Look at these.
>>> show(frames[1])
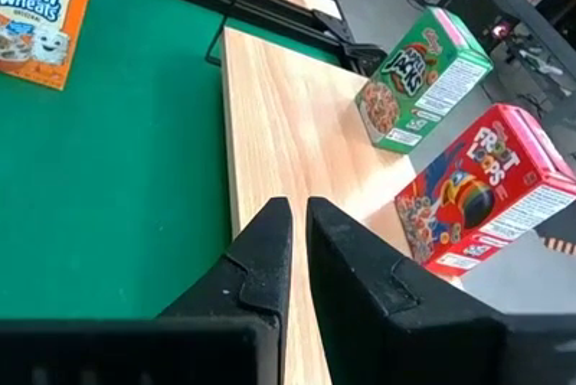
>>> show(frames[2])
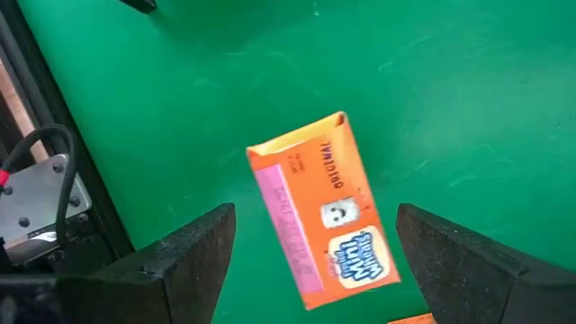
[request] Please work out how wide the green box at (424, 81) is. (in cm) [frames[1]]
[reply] 8.2 cm.
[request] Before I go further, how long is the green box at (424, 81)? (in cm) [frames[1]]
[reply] 12.5 cm.
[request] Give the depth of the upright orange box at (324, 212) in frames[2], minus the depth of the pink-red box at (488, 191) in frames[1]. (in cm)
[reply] -21.5 cm.
